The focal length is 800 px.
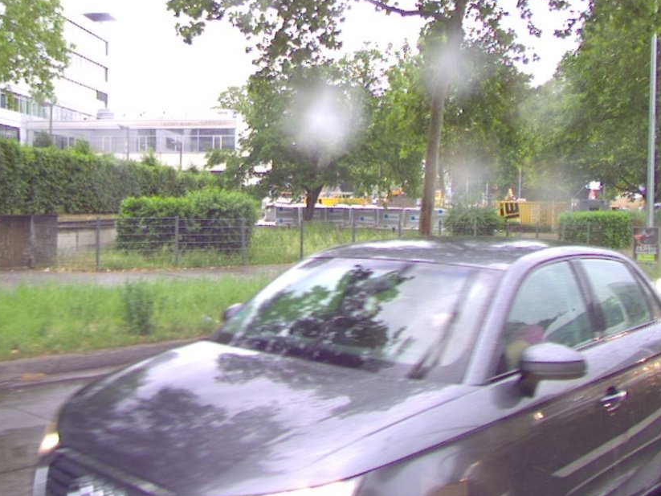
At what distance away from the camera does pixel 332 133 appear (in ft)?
116

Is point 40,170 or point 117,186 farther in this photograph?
point 117,186

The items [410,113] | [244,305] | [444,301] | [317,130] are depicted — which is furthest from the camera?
[317,130]

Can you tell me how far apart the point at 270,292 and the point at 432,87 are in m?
16.1

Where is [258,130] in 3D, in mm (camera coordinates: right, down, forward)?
(-3403, -5250, 36919)

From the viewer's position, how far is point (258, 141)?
36969 mm

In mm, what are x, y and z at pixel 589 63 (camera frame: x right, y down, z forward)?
(8094, -5686, 27153)

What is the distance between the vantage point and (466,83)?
1767cm

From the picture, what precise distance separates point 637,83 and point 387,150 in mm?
10816

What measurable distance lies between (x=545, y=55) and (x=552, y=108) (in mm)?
13547

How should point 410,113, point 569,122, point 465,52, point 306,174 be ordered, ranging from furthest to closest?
point 306,174
point 569,122
point 410,113
point 465,52

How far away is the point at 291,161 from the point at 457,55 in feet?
69.1

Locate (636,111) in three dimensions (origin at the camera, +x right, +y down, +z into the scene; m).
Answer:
(9.70, -4.30, 27.82)

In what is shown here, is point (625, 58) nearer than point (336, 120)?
Yes

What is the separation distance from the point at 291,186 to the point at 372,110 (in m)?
6.03

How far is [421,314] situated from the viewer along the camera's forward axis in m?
4.58

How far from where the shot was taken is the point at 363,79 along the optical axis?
35.6m

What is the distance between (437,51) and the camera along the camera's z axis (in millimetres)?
19559

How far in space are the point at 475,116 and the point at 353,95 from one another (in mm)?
16796

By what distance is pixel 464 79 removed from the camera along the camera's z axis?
19132 millimetres

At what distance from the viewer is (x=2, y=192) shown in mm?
19053

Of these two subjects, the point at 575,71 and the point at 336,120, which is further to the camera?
the point at 336,120

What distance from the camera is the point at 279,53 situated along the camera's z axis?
1663 centimetres
